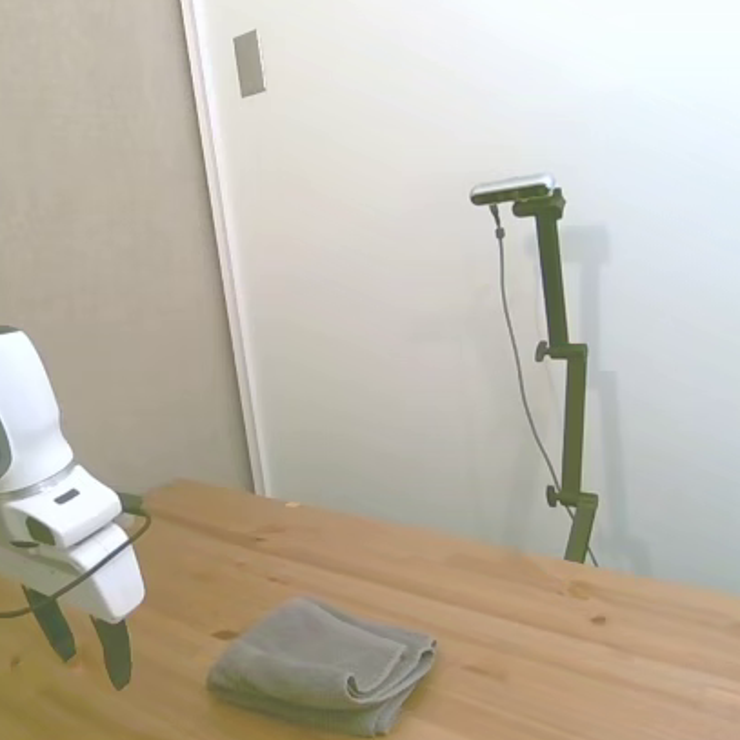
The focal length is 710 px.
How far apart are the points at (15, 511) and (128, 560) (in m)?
0.10
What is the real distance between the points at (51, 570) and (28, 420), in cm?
14.4
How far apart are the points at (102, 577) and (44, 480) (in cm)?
9.4
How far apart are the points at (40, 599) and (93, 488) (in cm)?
16.1
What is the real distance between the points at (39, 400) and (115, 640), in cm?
23.0
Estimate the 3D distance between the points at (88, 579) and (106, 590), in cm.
2.3
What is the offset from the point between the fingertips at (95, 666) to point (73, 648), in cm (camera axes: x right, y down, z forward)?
-2.9, -0.8, 2.7
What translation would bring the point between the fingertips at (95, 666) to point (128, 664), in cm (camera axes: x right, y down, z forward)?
3.9, -1.3, -3.2
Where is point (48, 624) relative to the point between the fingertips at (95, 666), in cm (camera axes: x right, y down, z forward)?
-4.7, -4.0, 0.3
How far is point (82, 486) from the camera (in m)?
0.61
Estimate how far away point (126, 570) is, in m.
0.60
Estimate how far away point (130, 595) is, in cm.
60.1
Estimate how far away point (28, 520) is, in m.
0.59
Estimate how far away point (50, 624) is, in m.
0.70
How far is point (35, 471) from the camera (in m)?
0.59
